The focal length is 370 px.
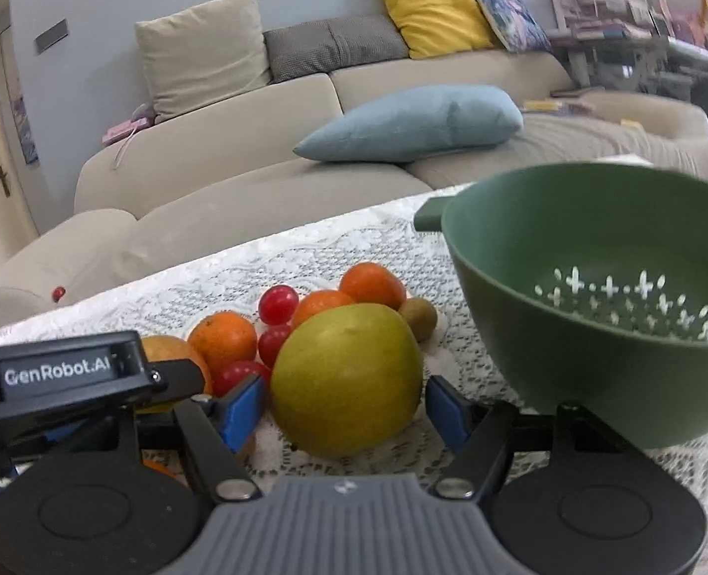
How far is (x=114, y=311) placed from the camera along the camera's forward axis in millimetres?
384

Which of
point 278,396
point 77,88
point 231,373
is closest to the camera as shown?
point 278,396

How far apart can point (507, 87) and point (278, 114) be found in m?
0.842

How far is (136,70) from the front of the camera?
1.062 metres

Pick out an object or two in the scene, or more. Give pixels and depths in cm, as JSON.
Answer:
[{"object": "green colander", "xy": [595, 307], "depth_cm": 20.7}]

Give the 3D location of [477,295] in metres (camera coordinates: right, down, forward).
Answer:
(0.043, 0.003, 0.125)

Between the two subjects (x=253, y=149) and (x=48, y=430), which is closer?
(x=48, y=430)

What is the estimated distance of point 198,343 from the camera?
0.706 ft

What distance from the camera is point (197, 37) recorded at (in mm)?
991

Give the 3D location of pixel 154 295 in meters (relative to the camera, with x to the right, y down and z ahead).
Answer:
(-0.235, 0.009, 0.396)

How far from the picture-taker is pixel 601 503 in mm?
45

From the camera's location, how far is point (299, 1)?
1.089 meters

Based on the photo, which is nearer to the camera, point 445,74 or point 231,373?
point 231,373

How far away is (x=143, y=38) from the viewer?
3.056 ft

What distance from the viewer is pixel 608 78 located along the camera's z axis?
3.773ft

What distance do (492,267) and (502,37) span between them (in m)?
1.401

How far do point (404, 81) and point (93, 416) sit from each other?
130.3 cm

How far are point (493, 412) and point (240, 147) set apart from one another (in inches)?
46.34
